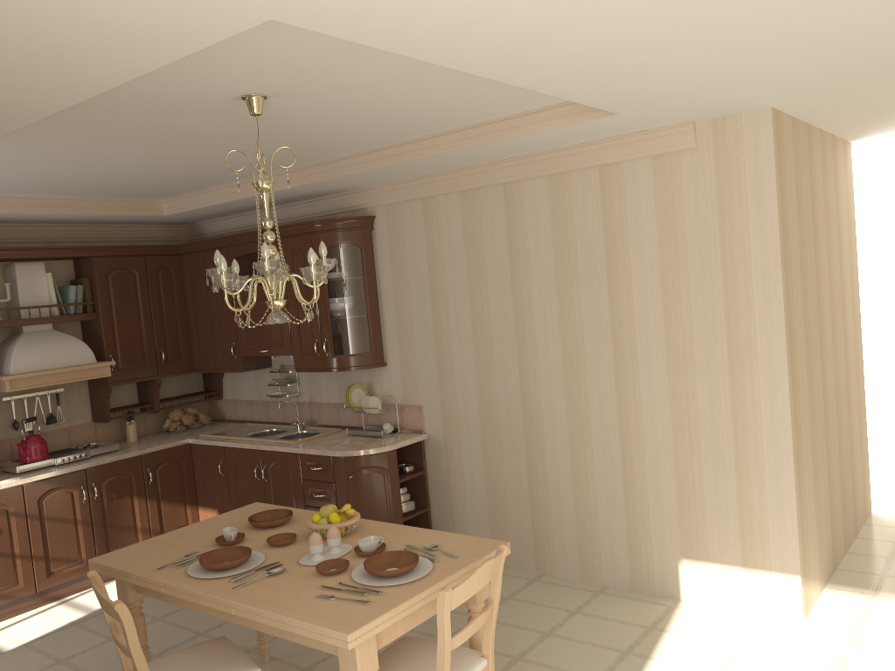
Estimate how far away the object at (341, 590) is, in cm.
269.7
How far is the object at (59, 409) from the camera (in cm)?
560.5
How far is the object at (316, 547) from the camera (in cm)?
305.6
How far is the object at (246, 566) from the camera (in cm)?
307.1
